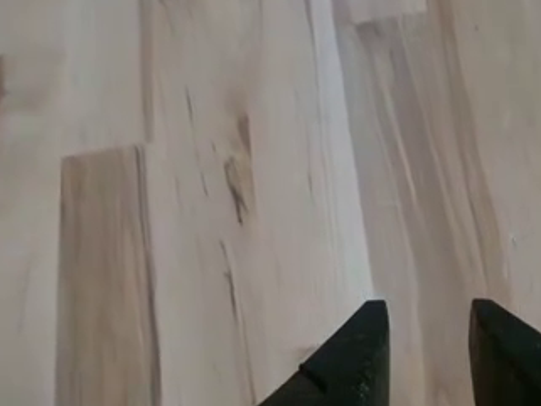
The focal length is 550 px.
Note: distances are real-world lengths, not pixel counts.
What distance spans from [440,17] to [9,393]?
24.4 cm

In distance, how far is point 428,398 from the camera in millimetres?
192

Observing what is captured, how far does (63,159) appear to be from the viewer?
27.3 centimetres

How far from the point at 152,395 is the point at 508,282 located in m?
0.146

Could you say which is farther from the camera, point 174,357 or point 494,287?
point 174,357

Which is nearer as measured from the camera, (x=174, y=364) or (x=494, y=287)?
(x=494, y=287)

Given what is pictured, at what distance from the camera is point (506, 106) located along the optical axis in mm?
223

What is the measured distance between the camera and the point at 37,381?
238 millimetres

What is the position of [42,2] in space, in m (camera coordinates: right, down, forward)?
(-0.112, -0.101, 0.310)

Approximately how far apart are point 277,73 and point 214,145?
0.044 m

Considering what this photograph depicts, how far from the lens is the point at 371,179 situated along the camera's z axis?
228 millimetres

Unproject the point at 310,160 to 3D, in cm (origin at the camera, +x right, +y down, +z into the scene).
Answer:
(1.8, -1.8, 23.9)

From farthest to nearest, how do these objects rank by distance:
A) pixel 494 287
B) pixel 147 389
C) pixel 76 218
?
1. pixel 76 218
2. pixel 147 389
3. pixel 494 287

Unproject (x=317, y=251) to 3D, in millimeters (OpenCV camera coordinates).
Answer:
(20, 20, 224)

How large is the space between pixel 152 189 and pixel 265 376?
9.7 cm

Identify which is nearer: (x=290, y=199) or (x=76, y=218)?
(x=290, y=199)

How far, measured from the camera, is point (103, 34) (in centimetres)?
29.2

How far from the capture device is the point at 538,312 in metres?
0.191

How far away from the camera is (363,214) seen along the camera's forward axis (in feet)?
0.735

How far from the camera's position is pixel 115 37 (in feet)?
0.951

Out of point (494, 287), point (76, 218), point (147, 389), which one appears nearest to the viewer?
point (494, 287)

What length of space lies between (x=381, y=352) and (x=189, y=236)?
0.170m

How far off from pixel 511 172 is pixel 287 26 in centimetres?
12.6
